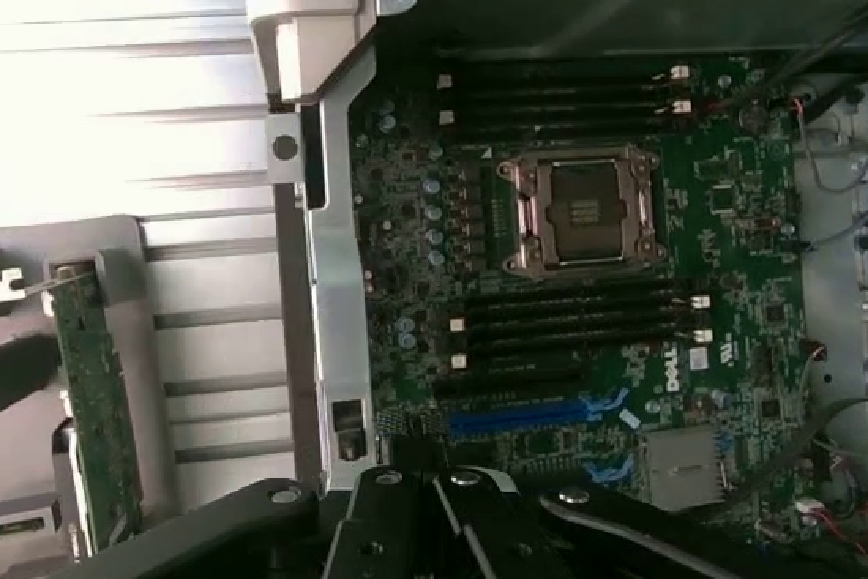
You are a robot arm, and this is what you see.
- width of the square silver processor chip near (680, 456): 4.3 cm.
- the processor socket near (586, 213) distance to camera: 36.9 cm.
- Euclidean the square silver processor chip near (680, 456)–the processor socket near (586, 213): 15.7 cm.
